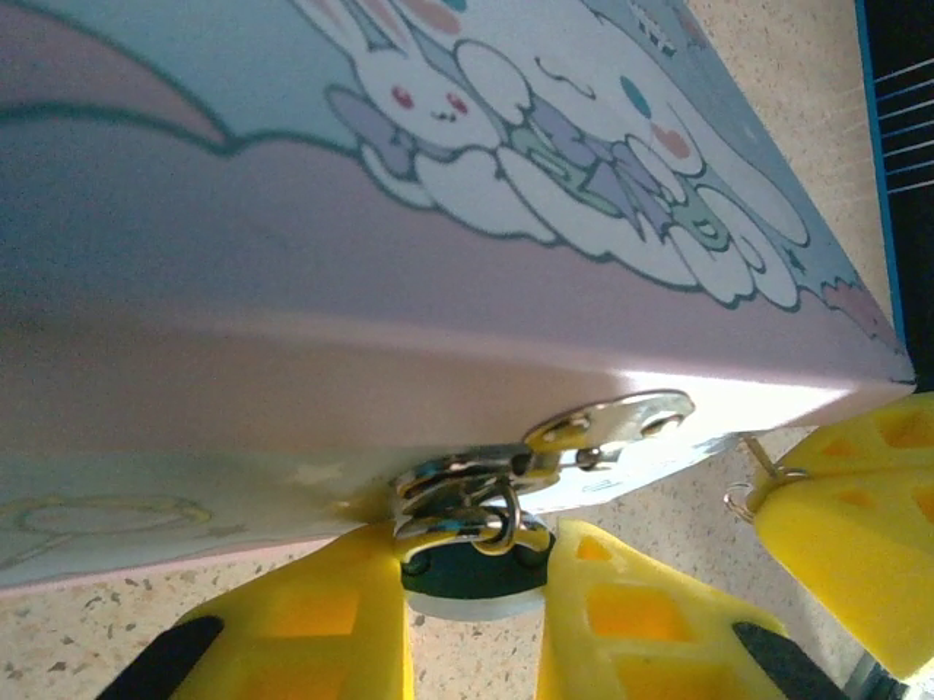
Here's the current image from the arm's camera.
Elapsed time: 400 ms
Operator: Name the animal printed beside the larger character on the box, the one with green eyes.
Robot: A white rabbit, but its eyes are pink-red.
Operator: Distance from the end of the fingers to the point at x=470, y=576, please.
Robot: 0.009 metres
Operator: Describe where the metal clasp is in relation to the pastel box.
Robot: The metal clasp is attached to the side of the pastel box.
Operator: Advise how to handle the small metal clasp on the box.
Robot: Grip the ring gently; don't yank it.
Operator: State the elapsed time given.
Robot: 400 ms
